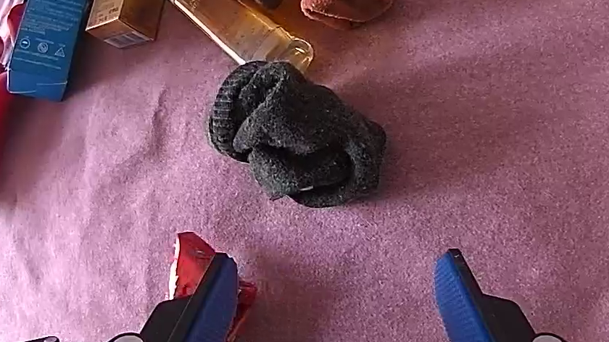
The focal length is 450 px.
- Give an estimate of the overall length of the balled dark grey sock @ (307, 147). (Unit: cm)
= 7.3
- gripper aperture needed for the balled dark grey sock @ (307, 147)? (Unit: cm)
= 4.9
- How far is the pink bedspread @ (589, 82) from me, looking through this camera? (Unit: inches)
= 6.8
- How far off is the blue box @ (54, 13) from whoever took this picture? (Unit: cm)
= 26.2
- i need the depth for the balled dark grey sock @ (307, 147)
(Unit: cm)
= 16.9
